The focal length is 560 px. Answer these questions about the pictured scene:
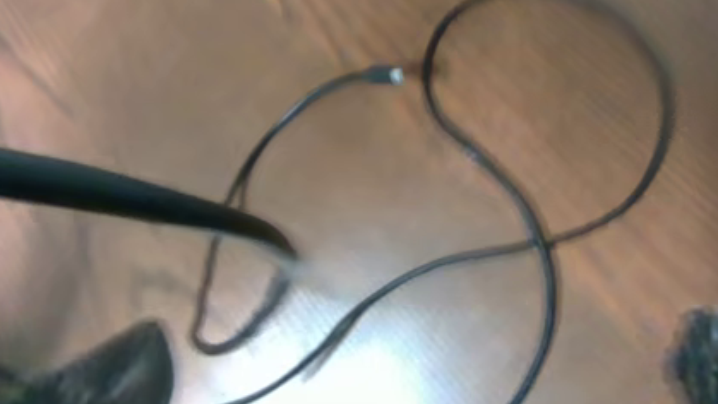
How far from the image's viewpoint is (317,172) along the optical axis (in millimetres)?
395

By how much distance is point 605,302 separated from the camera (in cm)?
31.4

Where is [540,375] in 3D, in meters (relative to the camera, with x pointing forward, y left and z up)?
(0.318, -0.106, -0.101)

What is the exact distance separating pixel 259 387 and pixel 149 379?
11.52 inches

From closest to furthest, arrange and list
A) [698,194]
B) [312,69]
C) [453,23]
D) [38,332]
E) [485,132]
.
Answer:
[698,194] → [485,132] → [453,23] → [312,69] → [38,332]

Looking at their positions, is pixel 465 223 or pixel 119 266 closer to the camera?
pixel 465 223

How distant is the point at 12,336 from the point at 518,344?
0.379 meters

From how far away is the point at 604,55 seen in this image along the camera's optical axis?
1.126ft

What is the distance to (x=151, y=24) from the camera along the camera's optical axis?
47.8 cm

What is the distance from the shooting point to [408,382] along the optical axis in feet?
1.128

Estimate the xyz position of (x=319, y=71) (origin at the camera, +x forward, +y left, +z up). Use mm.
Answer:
(413, 28, 98)

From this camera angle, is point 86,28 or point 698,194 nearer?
point 698,194

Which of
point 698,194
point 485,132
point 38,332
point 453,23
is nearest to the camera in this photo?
point 698,194

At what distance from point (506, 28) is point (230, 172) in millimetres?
224

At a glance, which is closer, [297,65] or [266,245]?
[266,245]

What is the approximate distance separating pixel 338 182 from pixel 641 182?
0.643 ft

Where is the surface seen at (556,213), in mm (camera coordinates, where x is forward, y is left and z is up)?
(334, -122, -7)

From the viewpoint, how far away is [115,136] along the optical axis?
463 millimetres

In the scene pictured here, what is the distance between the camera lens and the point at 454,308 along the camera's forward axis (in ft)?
1.126

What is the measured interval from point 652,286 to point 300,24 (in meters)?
0.307

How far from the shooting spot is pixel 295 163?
0.403 metres

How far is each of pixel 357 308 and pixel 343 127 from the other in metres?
0.126

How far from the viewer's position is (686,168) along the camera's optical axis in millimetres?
313
